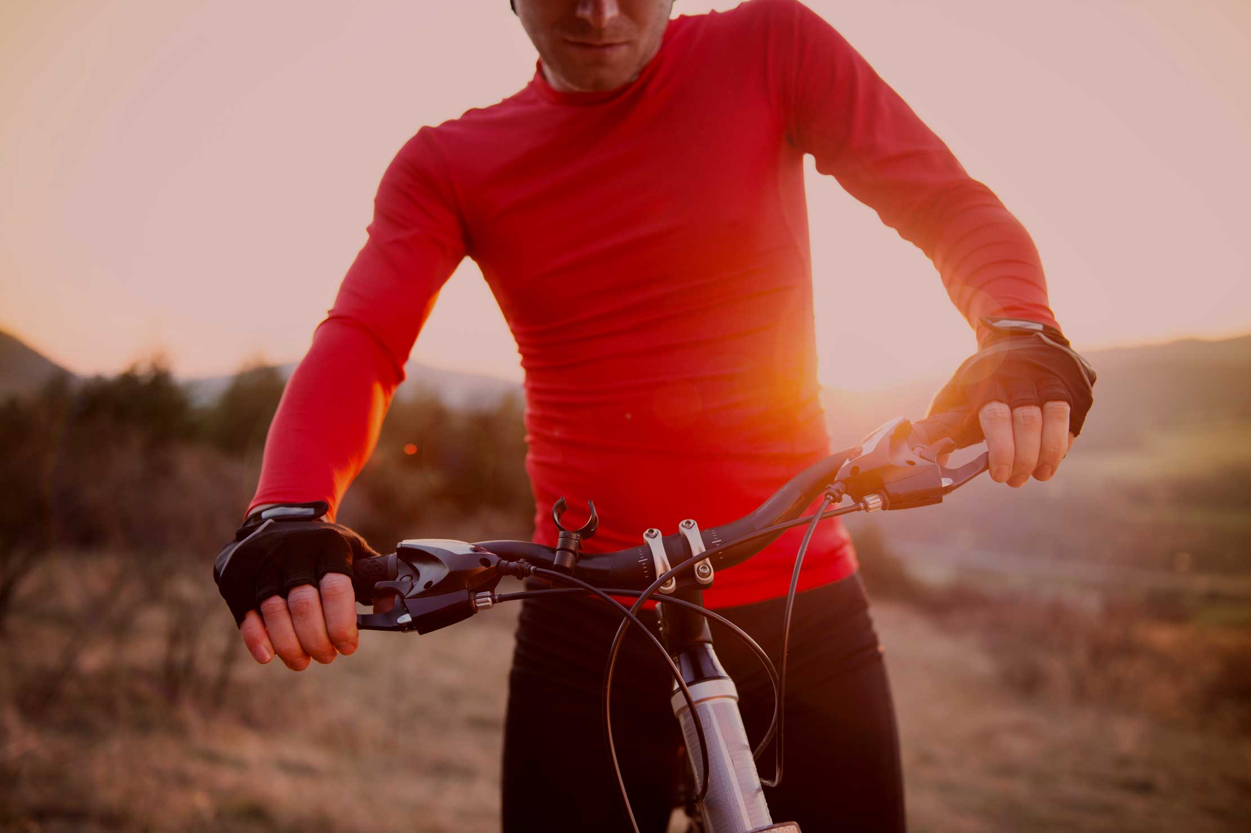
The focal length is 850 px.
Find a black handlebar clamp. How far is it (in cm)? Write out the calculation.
Position in the image: (570, 537)
Endpoints: (563, 571), (588, 500)
Size in pixels = √((588 - 563)² + (571 - 500)²) = 75 px
Actual size ≈ 7.3 cm
Distance from the camera = focal length × actual size / size in pixels = 850 × 7.3 / 75 = 82.7 cm
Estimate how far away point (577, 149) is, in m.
1.21
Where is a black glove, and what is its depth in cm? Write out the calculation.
Position in the image: (1011, 381)
Endpoints: (915, 424), (1081, 357)
Size in pixels = √((1081 - 915)² + (424 - 357)²) = 179 px
Actual size ≈ 17.3 cm
Distance from the camera = focal length × actual size / size in pixels = 850 × 17.3 / 179 = 82.2 cm
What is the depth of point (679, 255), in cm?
113.5
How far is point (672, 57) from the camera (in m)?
1.22
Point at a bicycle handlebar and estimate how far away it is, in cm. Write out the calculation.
Position in the image: (483, 565)
Endpoints: (363, 601), (983, 455)
Size in pixels = √((983 - 363)² + (601 - 455)²) = 637 px
Actual size ≈ 60.5 cm
Distance from the camera = focal length × actual size / size in pixels = 850 × 60.5 / 637 = 80.7 cm
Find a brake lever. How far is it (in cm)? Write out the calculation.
Position in the image: (902, 469)
Endpoints: (838, 472), (987, 467)
Size in pixels = √((987 - 838)² + (472 - 467)²) = 149 px
Actual size ≈ 14.2 cm
Distance from the camera = focal length × actual size / size in pixels = 850 × 14.2 / 149 = 81.0 cm
